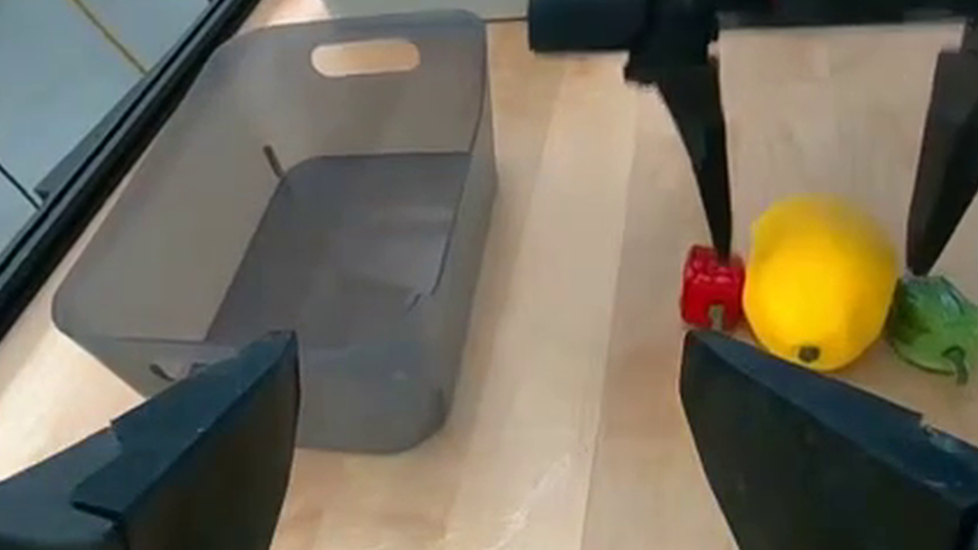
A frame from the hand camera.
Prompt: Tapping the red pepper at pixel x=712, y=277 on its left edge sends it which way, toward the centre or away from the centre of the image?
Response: Away from the centre.

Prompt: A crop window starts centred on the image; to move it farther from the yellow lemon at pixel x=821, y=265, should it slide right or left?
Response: Left.

